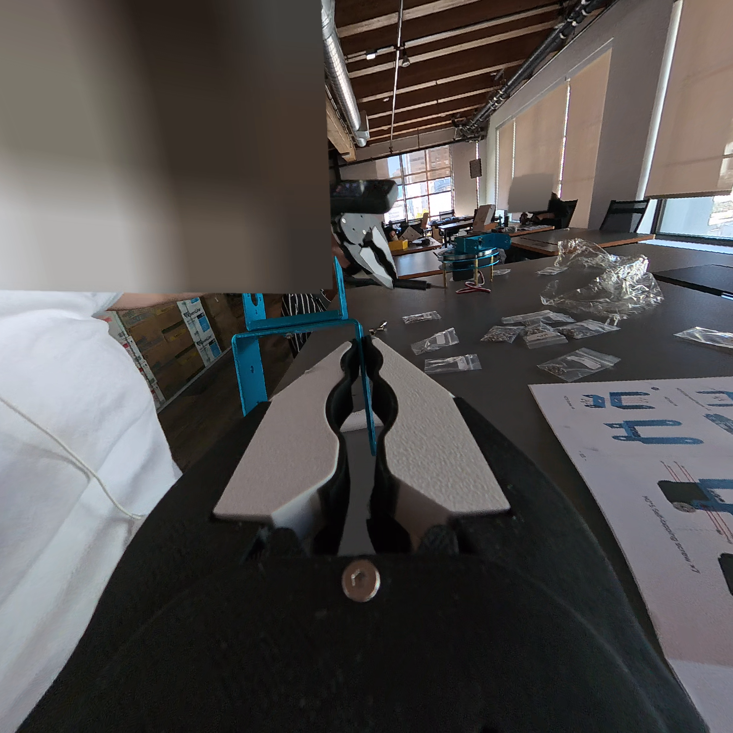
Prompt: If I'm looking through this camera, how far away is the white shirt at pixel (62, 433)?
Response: about 7.9 inches

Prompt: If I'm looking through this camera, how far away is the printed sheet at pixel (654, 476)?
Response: about 7.0 inches

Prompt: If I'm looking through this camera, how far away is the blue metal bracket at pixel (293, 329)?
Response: about 5.3 inches

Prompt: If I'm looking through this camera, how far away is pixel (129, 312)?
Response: about 105.2 inches

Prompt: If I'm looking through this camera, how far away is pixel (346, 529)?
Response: about 7.5 inches

